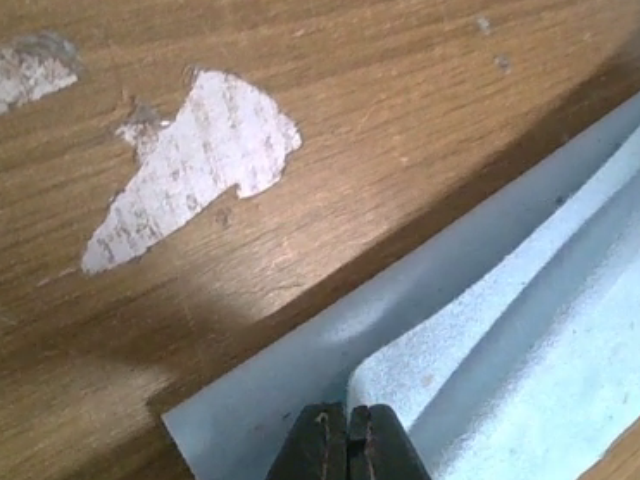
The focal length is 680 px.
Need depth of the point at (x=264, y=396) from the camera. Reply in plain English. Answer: Seen from the camera, the point at (x=264, y=396) lies at a depth of 10.0cm.
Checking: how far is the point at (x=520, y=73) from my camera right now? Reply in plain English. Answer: The distance between the lens and the point at (x=520, y=73) is 11.8cm.
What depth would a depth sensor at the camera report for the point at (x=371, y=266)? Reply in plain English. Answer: The range from the camera to the point at (x=371, y=266) is 11.0cm.
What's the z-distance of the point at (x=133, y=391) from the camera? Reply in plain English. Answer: The distance from the camera to the point at (x=133, y=391) is 9.4cm.
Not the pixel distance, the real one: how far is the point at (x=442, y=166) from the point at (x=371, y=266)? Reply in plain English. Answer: The Euclidean distance from the point at (x=442, y=166) to the point at (x=371, y=266) measures 2.1cm.
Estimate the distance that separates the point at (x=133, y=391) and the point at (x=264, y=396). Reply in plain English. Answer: The point at (x=133, y=391) and the point at (x=264, y=396) are 1.8cm apart.
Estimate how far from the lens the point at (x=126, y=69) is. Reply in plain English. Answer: The range from the camera to the point at (x=126, y=69) is 8.4cm.
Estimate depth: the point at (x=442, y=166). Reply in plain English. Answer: From the lens, the point at (x=442, y=166) is about 11.3cm away.
